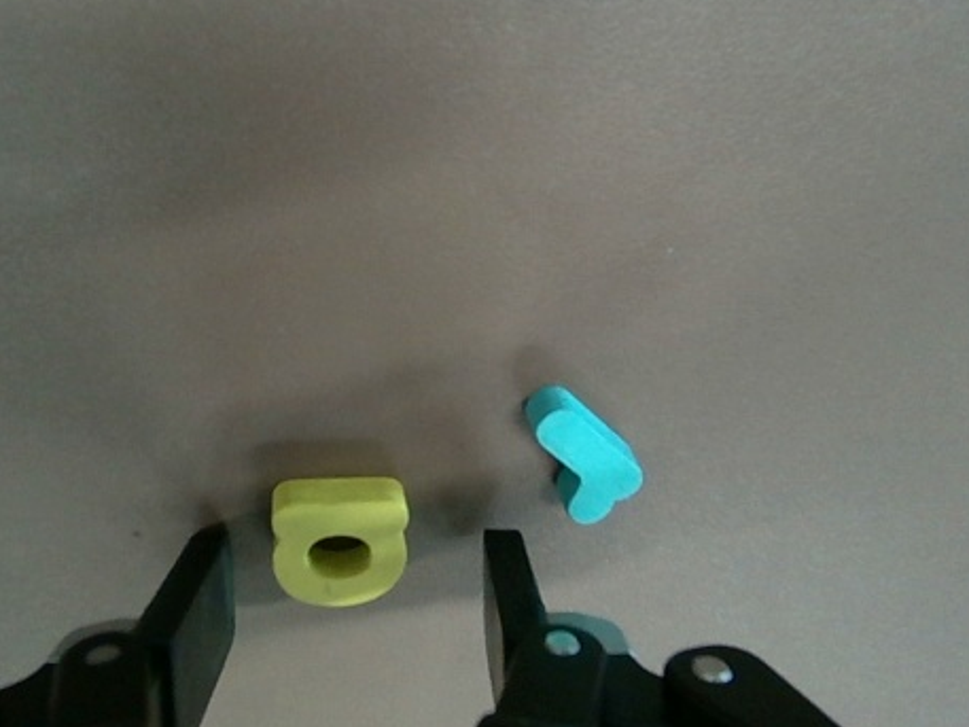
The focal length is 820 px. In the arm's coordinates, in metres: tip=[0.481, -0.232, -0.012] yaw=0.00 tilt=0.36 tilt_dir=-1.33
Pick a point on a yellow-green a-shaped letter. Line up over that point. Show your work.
Yellow-green a-shaped letter: at (340, 541)
Where the gripper would land: (357, 576)
Offset right in the picture ≈ -0.003 m
Offset up in the picture ≈ 0.014 m
Picture right, in the arm's axes = (cos(yaw), sin(yaw)) = (cos(0.00), sin(0.00)) = (1.000, 0.000)
Picture up, in the arm's axes = (-sin(yaw), cos(yaw)) = (0.000, 1.000)
Move = offset right × picture right + offset up × picture up = -0.003 × (1.000, 0.000) + 0.014 × (0.000, 1.000) = (-0.003, 0.014) m
New position = tip + move = (0.481, -0.232) + (-0.003, 0.014) = (0.478, -0.218) m
Distance to move = √((-0.003)² + 0.014²) = 0.014 m
Lined up already (within 0.02 m)? 0.014 < 0.02, so yes
